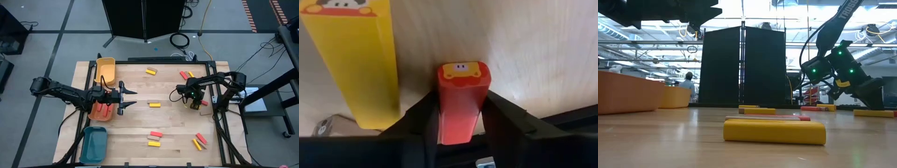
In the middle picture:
jaw alignment to the longer yellow block at x=356, y=54 = Left: 1.6 inches, then up: 1.5 inches.
